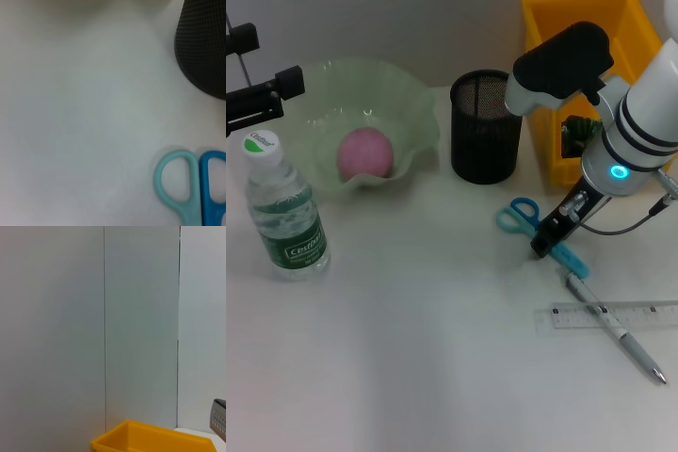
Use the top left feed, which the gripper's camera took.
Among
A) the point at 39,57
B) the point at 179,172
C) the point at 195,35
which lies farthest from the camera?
the point at 39,57

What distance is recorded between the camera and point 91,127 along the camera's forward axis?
20.7 cm

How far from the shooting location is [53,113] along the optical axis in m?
0.211

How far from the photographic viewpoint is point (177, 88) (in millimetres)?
212

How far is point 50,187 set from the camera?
0.198m

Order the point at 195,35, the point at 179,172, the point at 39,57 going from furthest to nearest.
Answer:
the point at 39,57
the point at 179,172
the point at 195,35

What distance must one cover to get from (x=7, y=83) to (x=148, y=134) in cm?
9.6

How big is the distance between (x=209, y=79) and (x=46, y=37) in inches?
4.37

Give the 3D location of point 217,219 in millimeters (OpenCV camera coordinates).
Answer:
(58, 59, 186)

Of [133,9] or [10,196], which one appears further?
[133,9]

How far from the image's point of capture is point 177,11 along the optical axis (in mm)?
228

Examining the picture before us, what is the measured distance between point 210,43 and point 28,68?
0.118 meters

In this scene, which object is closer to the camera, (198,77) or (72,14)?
(198,77)

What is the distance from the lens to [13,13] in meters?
0.232

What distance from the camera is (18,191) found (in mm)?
199

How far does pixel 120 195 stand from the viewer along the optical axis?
195 millimetres

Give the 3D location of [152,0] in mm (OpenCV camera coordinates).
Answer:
(27, -78, 231)

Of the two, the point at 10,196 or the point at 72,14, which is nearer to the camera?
the point at 10,196

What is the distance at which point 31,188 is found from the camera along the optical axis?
199 mm

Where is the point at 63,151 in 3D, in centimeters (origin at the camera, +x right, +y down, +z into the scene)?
(-3.0, 2.3, 20.4)

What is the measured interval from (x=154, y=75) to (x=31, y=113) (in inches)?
3.24

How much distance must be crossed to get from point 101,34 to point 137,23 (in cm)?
2.6

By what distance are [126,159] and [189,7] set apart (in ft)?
0.306
